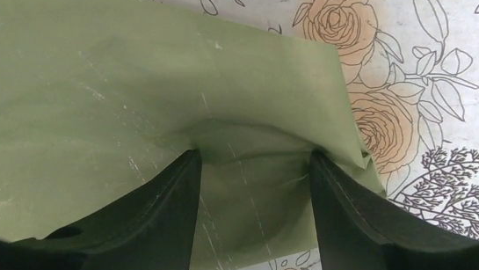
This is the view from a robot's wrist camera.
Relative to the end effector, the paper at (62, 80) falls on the left.
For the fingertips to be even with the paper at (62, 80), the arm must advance 2.6 cm.
